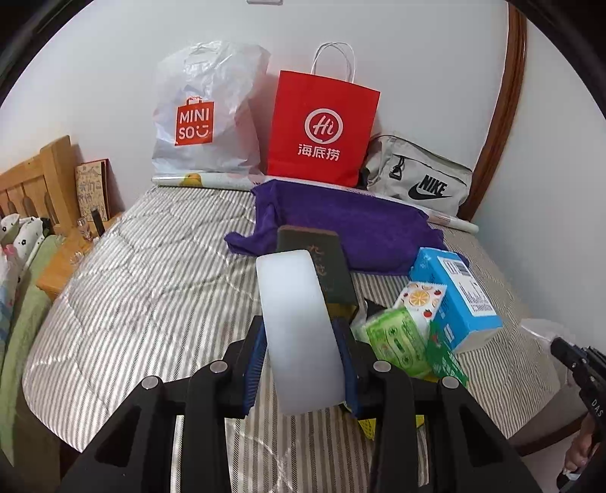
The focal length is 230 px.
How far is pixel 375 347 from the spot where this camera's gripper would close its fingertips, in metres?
0.106

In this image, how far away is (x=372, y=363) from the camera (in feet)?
0.260

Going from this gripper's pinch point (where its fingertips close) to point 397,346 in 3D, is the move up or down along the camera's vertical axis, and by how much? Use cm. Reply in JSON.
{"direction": "down", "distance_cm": 4.2}

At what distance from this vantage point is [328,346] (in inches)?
3.70

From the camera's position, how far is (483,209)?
0.632 m

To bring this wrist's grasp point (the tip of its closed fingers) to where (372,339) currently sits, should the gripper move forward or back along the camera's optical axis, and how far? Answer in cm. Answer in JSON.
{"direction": "forward", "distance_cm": 7.0}

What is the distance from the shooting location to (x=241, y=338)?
22.4 cm

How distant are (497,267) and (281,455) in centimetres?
65.7

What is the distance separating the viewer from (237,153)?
44.4 centimetres

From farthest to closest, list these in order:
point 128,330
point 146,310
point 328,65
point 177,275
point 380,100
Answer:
1. point 380,100
2. point 328,65
3. point 177,275
4. point 146,310
5. point 128,330

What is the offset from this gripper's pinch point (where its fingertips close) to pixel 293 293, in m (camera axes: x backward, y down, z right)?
(0.023, -0.021, -0.002)

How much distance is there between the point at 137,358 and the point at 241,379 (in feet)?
0.611

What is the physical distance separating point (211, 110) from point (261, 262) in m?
0.411

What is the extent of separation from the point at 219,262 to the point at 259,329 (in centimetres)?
22.5

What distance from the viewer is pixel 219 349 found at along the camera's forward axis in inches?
8.29

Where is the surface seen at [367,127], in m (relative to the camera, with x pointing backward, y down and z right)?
(-0.455, -0.310, 0.156)

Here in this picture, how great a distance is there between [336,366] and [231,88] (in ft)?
1.614

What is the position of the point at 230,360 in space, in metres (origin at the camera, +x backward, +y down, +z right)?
(-0.083, 0.038, -0.027)

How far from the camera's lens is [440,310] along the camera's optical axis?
26.3cm

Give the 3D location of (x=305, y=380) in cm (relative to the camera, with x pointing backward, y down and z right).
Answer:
(-9.1, 5.0, 0.3)

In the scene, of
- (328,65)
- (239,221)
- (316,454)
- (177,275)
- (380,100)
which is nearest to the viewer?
(316,454)

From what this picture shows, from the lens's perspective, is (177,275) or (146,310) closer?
(146,310)

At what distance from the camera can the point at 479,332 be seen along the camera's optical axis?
0.209 metres

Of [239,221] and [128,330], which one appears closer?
[128,330]

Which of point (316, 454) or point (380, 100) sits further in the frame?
point (380, 100)

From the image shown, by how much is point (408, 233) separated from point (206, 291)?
1.288ft

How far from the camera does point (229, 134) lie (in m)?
0.401
